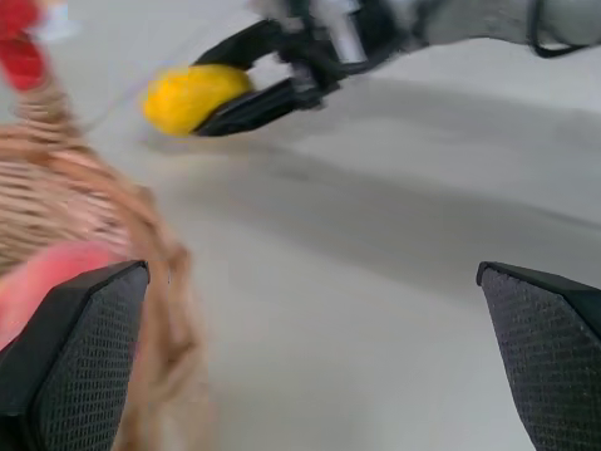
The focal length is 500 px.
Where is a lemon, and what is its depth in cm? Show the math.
Location: (181, 99)
Endpoints: (152, 122), (229, 66)
Size in the image = √((229 - 152)² + (122 - 66)²) = 95 px
Physical size ≈ 6.3 cm
Depth = focal length × physical size / size in the image = 500 × 6.3 / 95 = 33.2 cm
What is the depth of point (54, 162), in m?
0.184
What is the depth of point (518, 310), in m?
0.088
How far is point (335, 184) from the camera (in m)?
0.318
